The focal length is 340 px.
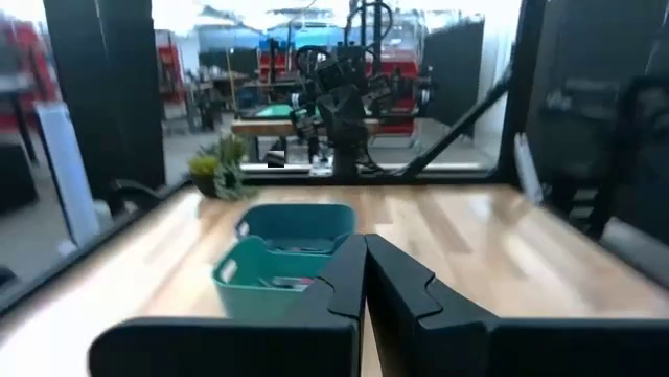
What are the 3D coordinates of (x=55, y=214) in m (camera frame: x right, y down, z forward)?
(-2.385, 0.193, 2.842)

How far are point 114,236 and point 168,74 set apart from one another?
527.7 centimetres

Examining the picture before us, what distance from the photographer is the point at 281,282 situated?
0.40 meters

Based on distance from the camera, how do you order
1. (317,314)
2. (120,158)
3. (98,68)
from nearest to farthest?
(317,314) → (98,68) → (120,158)

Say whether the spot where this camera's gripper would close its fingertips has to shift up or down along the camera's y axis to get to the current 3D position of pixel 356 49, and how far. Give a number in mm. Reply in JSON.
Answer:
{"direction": "up", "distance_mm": 277}

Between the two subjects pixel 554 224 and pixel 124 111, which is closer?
pixel 554 224

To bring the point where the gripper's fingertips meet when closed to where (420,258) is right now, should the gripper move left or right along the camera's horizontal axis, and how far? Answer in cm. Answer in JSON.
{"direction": "right", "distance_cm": 10.7}

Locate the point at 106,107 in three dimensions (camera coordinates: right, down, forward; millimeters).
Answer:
(-1841, -670, 2676)

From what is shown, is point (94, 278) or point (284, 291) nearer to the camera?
point (284, 291)

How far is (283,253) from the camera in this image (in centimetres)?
40.7

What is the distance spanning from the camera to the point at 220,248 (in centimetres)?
49.8

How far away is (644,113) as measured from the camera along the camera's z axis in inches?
26.86

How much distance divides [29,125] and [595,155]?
5.42 m

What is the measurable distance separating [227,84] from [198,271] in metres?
5.17

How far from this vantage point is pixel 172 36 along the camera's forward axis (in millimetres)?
4838

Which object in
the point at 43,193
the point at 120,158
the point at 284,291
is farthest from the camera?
the point at 43,193

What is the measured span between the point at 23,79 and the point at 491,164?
5214mm

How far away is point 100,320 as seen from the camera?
0.35 metres

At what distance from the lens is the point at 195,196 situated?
705mm

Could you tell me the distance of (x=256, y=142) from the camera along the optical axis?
1849 mm

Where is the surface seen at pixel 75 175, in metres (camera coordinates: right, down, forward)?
(-1.662, -0.102, 2.133)

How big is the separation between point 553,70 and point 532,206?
35.2 centimetres

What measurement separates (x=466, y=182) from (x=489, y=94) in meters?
0.19

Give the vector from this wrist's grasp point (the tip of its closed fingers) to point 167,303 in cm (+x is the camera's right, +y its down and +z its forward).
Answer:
(-20.2, 10.7, 27.2)

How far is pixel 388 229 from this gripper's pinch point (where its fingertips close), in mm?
452

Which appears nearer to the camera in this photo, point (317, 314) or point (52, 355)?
point (317, 314)

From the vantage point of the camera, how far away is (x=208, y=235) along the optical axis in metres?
0.54
